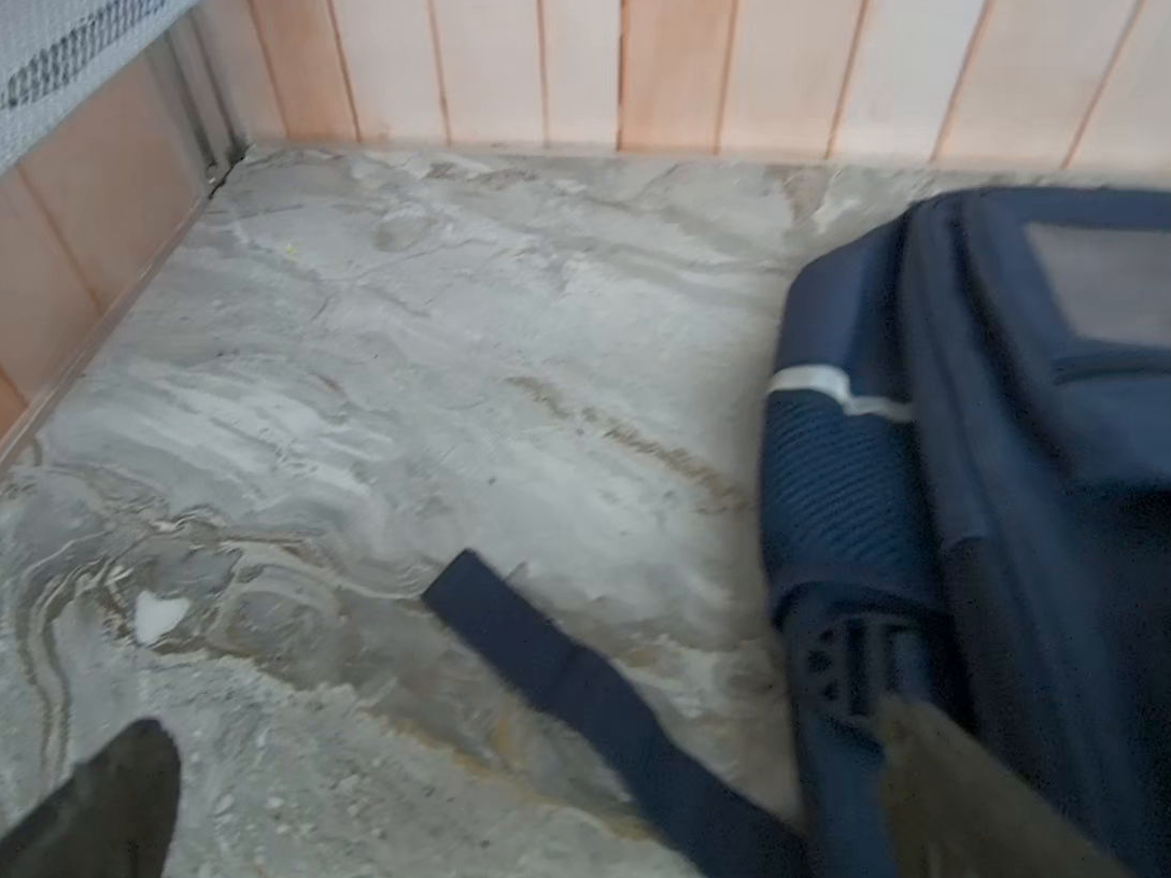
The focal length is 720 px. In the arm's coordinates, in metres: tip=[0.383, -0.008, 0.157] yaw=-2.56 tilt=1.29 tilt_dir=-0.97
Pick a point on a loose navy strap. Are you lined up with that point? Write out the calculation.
Loose navy strap: pixel (591, 709)
Going straight down, the gripper lands: below the image
Offset right in the image: about 0.013 m
Offset up in the image: about 0.060 m
Image right, in the arm's axes = (cos(yaw), sin(yaw)) = (cos(-2.56), sin(-2.56)) = (-0.836, -0.549)
Image up, in the arm's axes = (-sin(yaw), cos(yaw)) = (0.549, -0.836)
Move = offset right * image right + offset up * image up = 0.013 * (-0.836, -0.549) + 0.060 * (0.549, -0.836) = (0.022, -0.057) m
Goal = tip + move = (0.383, -0.008) + (0.022, -0.057) = (0.405, -0.065) m
Distance to move = sqrt(0.022^2 + (-0.057)^2) = 0.061 m
Lined up (within 0.02 m)? 0.061 >= 0.02, so no
